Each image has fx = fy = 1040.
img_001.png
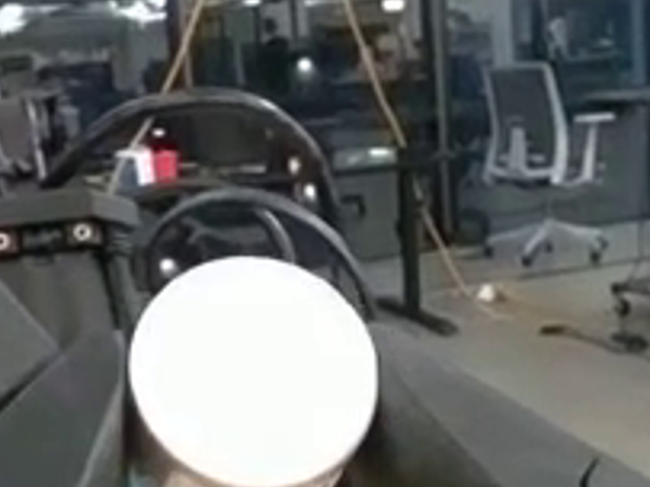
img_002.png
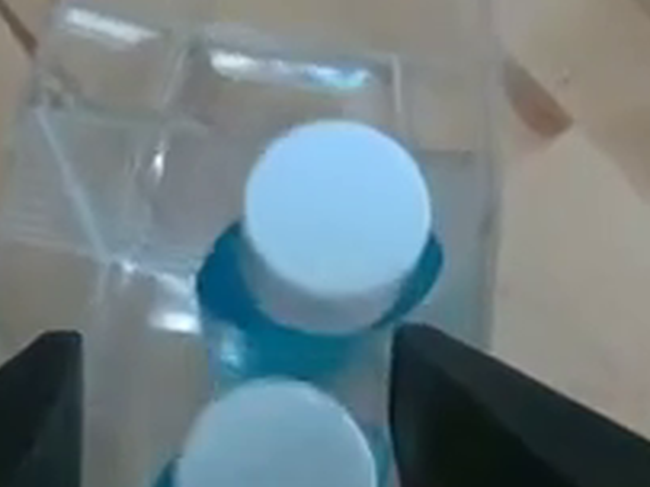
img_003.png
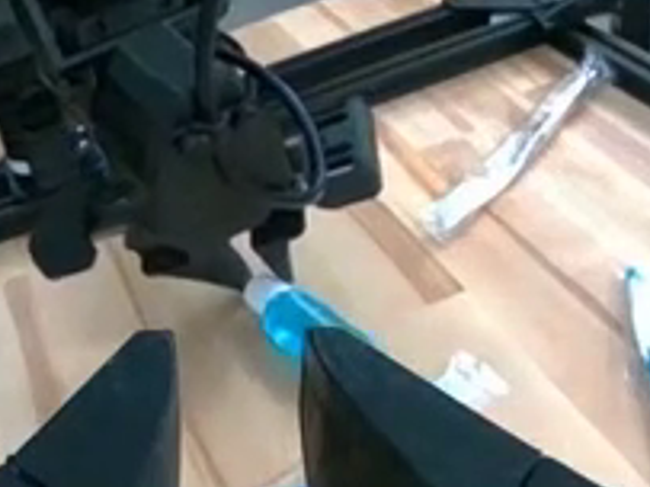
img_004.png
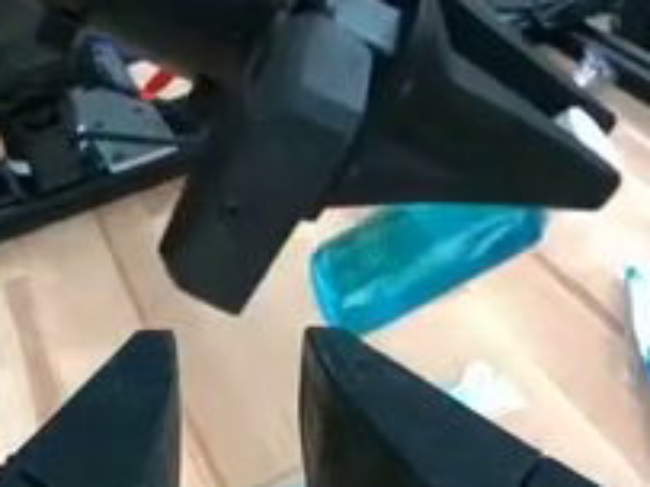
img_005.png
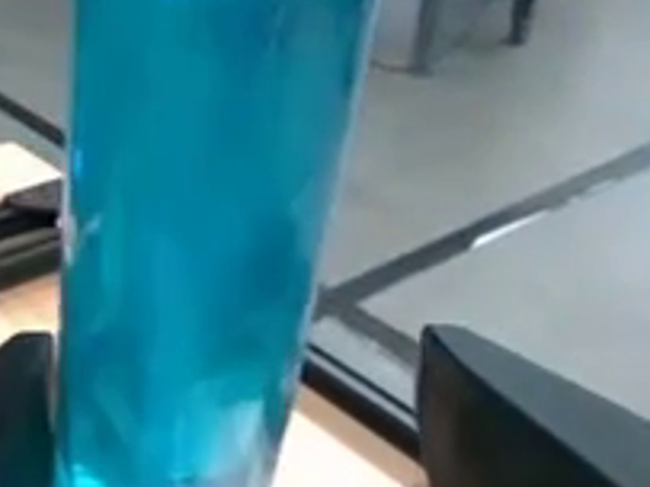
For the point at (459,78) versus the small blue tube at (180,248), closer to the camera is the small blue tube at (180,248).
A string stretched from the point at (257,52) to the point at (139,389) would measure 3 cm.
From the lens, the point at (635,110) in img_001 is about 558 cm away.
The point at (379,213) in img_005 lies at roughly 269 cm from the camera.
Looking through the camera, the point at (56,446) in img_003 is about 8 cm away.
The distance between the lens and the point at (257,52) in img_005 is 7 cm.
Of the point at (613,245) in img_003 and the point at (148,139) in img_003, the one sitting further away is the point at (613,245) in img_003.
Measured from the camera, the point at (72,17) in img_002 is 24 cm away.
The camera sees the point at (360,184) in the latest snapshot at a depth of 283 cm.
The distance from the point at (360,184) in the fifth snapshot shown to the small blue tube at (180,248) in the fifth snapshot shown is 276 cm.
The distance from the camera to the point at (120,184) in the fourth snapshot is 69 cm.
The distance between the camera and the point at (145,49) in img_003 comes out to 40 cm.
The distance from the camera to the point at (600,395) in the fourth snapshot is 51 cm.
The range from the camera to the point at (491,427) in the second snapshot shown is 9 cm.
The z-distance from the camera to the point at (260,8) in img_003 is 291 cm.
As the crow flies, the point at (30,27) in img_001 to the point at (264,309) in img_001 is 487 cm.
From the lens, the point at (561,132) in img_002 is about 24 cm away.
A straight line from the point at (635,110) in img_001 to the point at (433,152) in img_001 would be 107 cm long.
